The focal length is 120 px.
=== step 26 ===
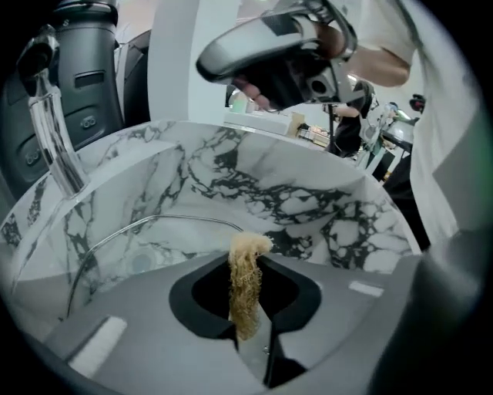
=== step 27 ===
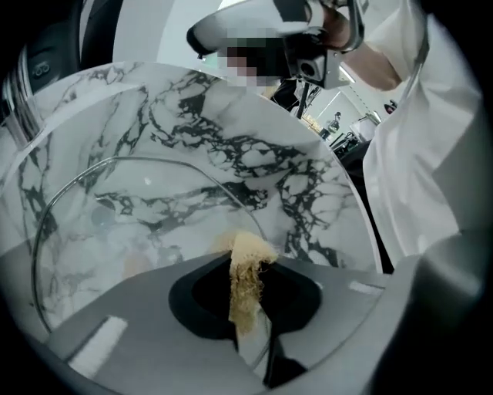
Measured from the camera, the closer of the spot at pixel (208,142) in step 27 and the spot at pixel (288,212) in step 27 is the spot at pixel (288,212) in step 27.
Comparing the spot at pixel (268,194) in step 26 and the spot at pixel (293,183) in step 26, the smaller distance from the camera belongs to the spot at pixel (293,183) in step 26.
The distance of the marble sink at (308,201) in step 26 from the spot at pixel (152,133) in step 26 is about 34 cm.
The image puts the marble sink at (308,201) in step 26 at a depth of 18 cm.
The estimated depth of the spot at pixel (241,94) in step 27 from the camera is 13 cm.
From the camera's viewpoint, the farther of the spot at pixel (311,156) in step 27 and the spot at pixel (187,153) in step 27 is the spot at pixel (187,153) in step 27.
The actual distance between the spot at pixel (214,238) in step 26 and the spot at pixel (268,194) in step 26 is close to 13 cm.
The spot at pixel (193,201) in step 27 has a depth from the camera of 19 cm.
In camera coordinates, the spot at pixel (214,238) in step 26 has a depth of 20 cm.
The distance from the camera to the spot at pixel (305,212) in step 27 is 14 cm.
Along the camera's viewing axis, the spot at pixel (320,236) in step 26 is 19 cm out.
